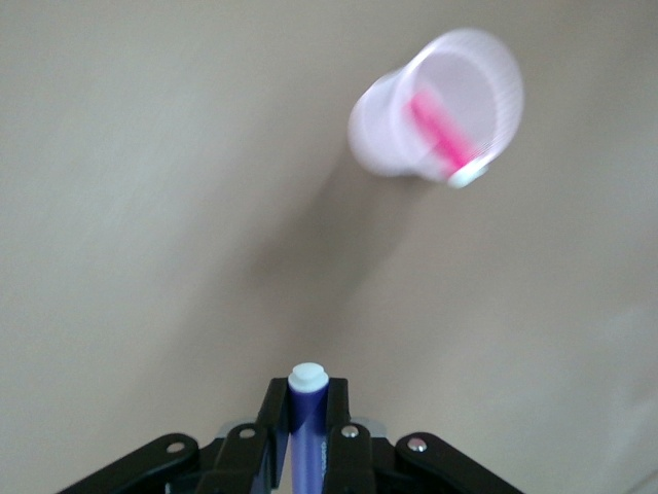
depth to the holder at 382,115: 10.9 inches.
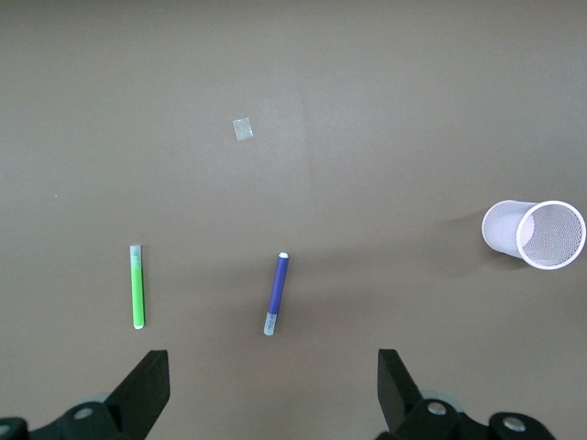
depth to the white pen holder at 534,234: 19.9 inches.
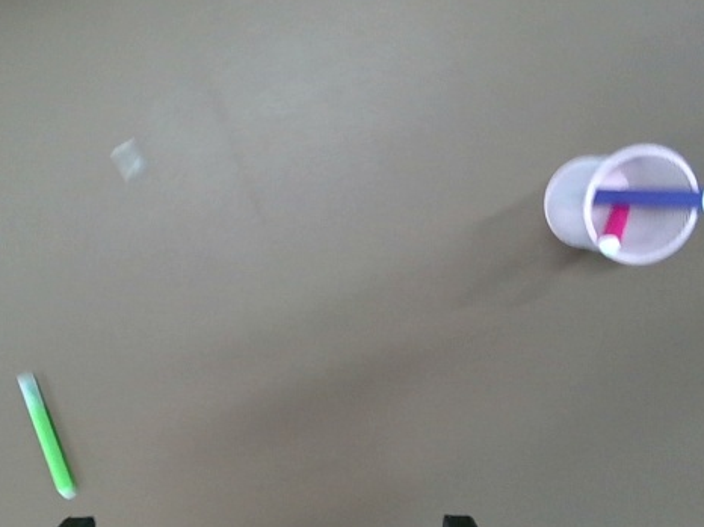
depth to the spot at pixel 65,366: 21.6 inches.
